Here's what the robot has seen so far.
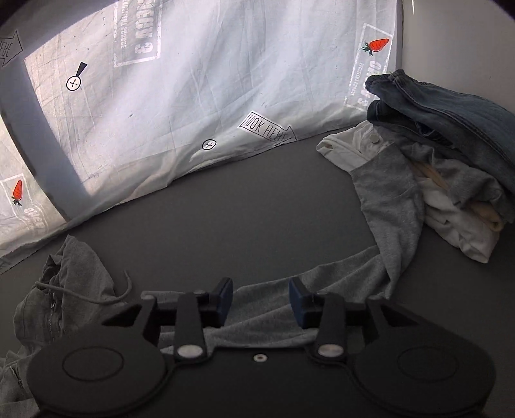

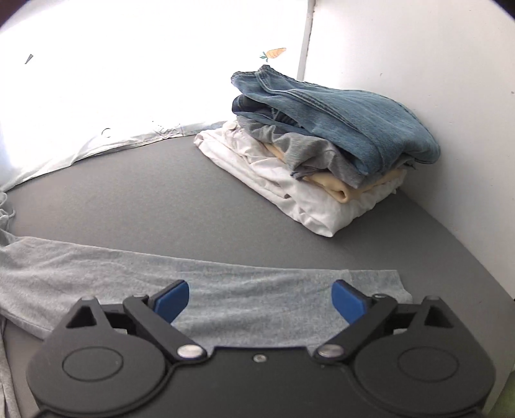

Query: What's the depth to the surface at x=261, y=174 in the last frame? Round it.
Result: Looks like 0.35 m.
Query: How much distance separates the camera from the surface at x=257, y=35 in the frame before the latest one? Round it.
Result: It's about 0.32 m away.
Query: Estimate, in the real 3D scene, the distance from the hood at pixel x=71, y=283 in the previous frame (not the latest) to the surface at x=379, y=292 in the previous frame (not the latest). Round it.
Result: Roughly 0.42 m.
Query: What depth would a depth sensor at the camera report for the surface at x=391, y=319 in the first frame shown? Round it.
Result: Approximately 0.08 m.
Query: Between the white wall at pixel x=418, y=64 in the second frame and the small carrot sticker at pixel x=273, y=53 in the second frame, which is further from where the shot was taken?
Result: Farther: the small carrot sticker
